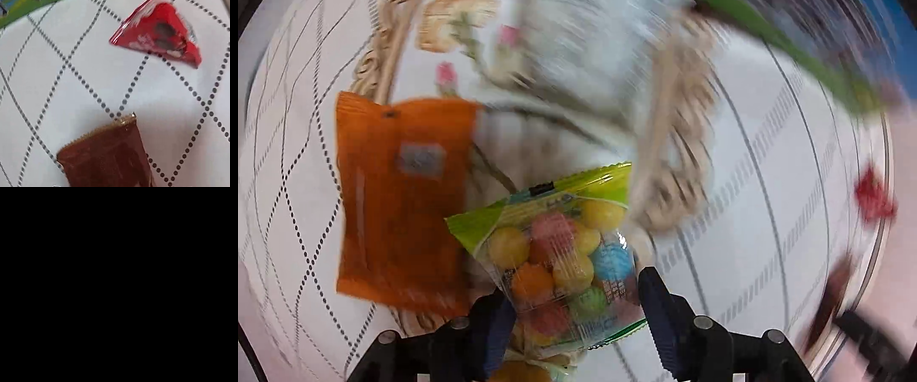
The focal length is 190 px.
| pixel (190, 141) distance to camera | 11.4 centimeters. |
| pixel (101, 114) z distance from camera | 13.1 centimeters. |
| pixel (5, 163) depth | 14.8 centimeters. |
| pixel (81, 67) distance from lens | 14.6 centimeters. |
| pixel (143, 84) depth | 12.8 centimeters. |
| distance pixel (143, 84) to pixel (3, 143) | 13.7 centimeters. |
